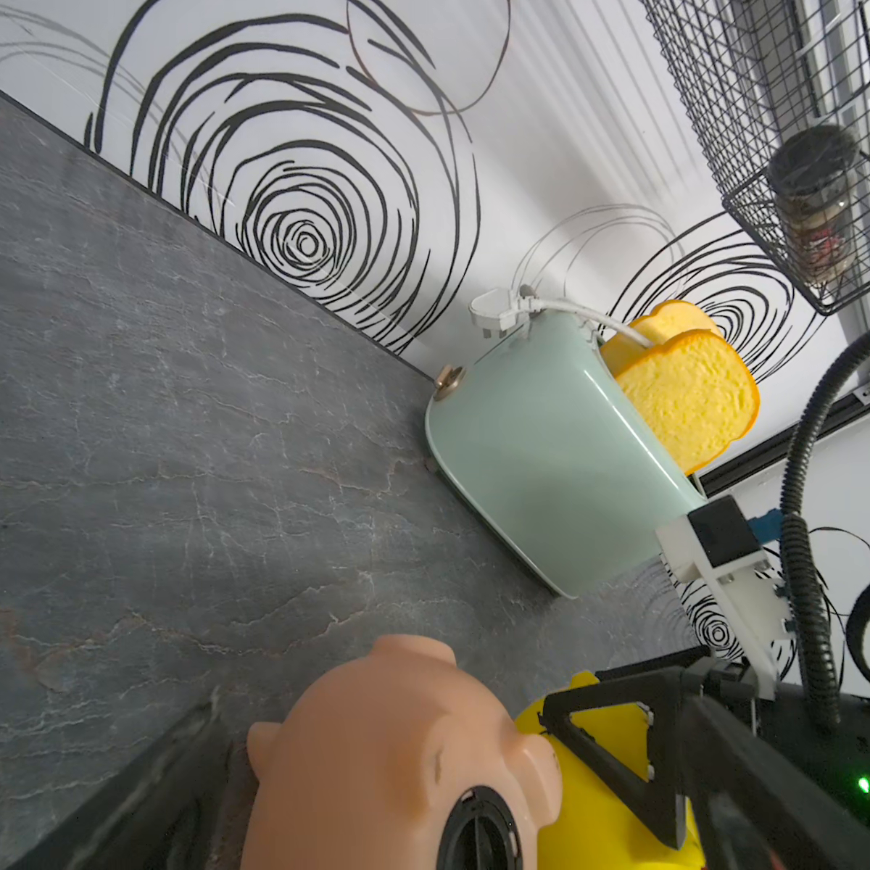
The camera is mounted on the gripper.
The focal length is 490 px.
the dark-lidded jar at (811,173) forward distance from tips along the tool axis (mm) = 250
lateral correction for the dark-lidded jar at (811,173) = right
